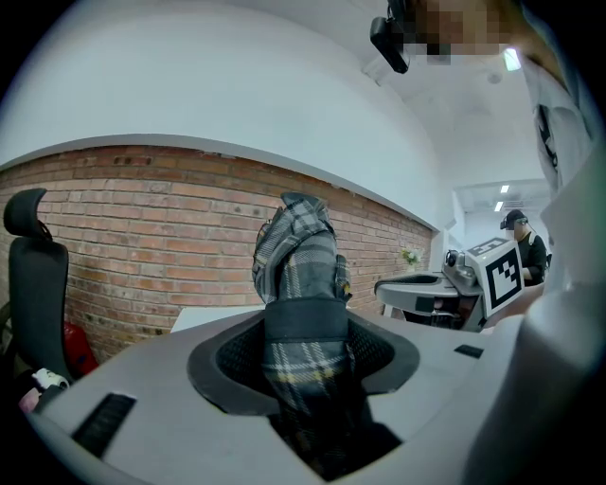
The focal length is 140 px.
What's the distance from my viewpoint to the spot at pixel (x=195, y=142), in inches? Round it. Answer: Roughly 17 in.
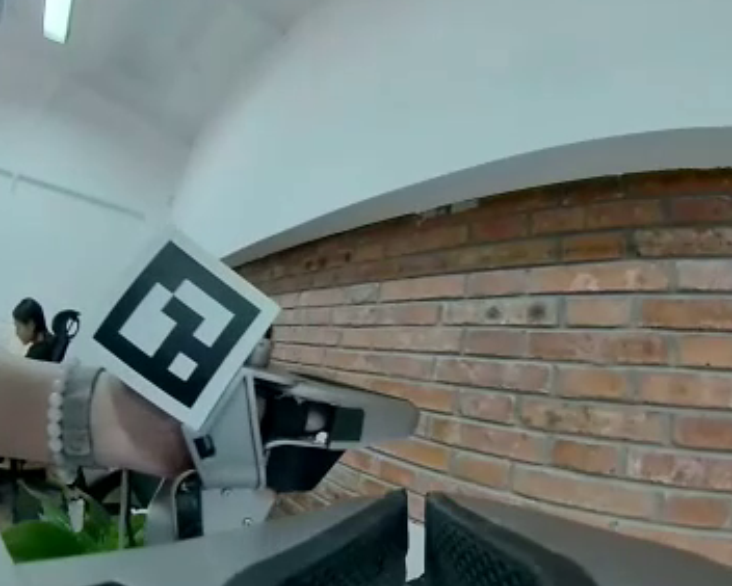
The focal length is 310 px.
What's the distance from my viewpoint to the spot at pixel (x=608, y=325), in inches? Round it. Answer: Roughly 17 in.
